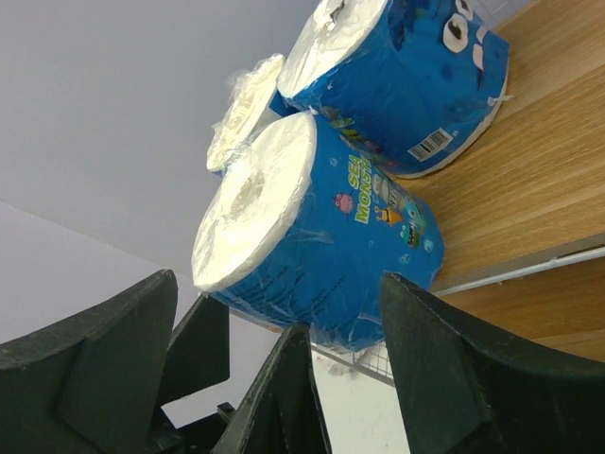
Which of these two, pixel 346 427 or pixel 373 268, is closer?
pixel 373 268

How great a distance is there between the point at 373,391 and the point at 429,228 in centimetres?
61.6

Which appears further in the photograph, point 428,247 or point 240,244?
point 428,247

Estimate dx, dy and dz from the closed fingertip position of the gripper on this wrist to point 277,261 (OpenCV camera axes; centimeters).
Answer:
(-0.2, -0.2, 3.8)

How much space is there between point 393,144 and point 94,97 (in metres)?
0.501

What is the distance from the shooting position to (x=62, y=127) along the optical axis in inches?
24.55

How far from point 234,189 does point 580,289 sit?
281 millimetres

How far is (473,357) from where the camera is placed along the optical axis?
78mm

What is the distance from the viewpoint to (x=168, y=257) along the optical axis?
88.0 cm

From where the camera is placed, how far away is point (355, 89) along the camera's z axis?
0.225 metres

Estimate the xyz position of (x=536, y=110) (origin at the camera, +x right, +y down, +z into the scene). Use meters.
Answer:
(0.129, -0.064, 0.230)

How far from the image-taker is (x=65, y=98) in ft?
1.909

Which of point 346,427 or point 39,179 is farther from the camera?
point 346,427

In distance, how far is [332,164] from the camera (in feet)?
0.657

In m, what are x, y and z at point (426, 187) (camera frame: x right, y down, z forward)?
(0.081, -0.025, 0.270)

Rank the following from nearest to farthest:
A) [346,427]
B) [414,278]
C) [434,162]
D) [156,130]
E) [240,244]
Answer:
[240,244]
[414,278]
[434,162]
[156,130]
[346,427]

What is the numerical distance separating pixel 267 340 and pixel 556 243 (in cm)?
89.6

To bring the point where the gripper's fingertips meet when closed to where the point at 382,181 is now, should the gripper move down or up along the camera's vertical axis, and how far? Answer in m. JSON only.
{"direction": "up", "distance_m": 0.043}

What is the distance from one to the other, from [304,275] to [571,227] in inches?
4.72

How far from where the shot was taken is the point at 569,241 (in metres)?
0.182

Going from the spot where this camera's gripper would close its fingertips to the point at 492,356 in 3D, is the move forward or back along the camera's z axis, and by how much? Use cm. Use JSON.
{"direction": "back", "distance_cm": 7.5}

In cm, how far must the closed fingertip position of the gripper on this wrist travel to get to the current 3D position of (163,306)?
4.1

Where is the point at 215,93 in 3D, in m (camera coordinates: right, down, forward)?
(-0.118, -0.181, 0.549)

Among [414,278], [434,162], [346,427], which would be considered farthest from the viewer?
[346,427]

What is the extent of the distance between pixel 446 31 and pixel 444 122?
48 mm

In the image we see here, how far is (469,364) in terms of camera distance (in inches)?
3.15

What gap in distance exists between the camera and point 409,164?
0.266 metres
